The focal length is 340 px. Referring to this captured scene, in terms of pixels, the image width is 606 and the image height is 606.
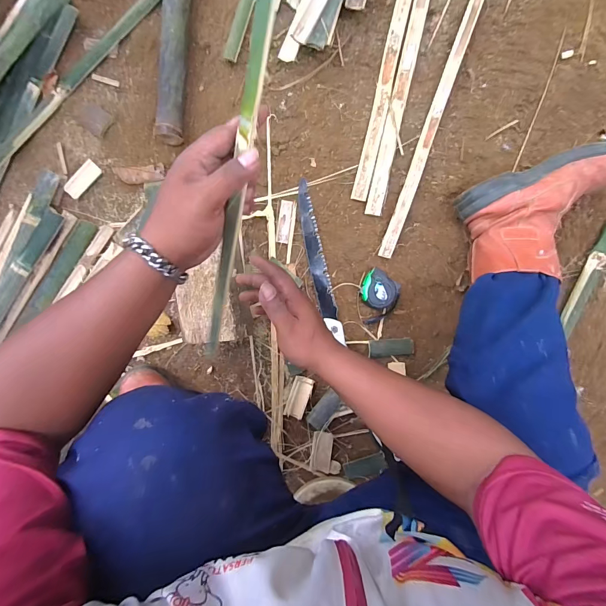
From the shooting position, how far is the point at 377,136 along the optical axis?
674 millimetres

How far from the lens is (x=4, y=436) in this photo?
251 millimetres

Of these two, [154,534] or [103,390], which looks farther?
[103,390]

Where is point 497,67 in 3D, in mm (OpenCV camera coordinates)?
(388, -469, 679)

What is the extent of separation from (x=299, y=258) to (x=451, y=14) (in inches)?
22.26

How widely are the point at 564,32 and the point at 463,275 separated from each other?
510mm

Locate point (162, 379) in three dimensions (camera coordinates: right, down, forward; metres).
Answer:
(-0.285, 0.155, 0.690)

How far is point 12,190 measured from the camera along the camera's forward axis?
0.706 m

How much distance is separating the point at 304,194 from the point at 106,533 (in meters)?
0.599

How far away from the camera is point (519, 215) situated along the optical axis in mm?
585

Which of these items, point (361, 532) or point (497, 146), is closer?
point (361, 532)

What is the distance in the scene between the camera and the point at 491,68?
26.80 inches

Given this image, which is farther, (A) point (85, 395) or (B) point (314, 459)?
(B) point (314, 459)

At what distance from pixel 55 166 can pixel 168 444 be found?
2.315 feet

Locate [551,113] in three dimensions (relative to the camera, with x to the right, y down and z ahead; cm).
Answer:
(49.3, -37.6, 67.4)

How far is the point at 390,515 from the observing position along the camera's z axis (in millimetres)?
335

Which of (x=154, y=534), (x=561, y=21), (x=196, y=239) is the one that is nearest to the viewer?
(x=154, y=534)

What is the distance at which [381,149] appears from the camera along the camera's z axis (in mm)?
677

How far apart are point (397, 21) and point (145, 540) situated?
34.97 inches

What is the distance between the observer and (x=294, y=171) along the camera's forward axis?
688mm

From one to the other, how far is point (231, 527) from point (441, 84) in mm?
803

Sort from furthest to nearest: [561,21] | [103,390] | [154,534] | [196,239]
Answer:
[561,21] → [103,390] → [196,239] → [154,534]

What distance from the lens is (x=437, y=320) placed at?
70.9cm
